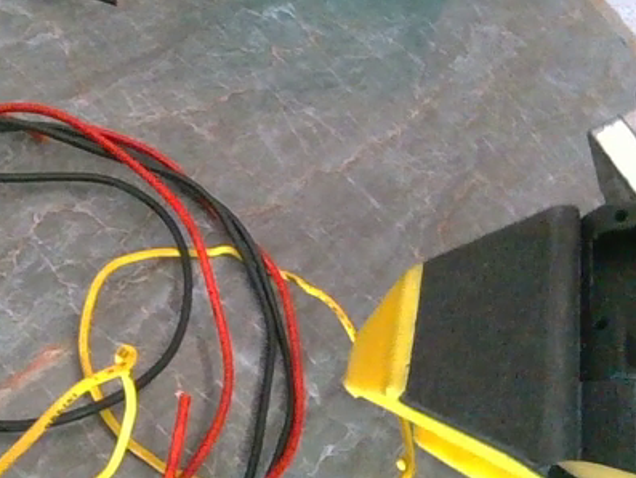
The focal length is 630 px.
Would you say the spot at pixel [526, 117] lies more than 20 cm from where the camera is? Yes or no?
yes

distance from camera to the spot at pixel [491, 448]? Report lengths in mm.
126 mm

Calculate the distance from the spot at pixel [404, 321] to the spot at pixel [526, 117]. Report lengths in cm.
29.8 cm

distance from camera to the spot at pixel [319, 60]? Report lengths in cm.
33.7 cm

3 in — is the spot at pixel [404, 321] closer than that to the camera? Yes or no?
no

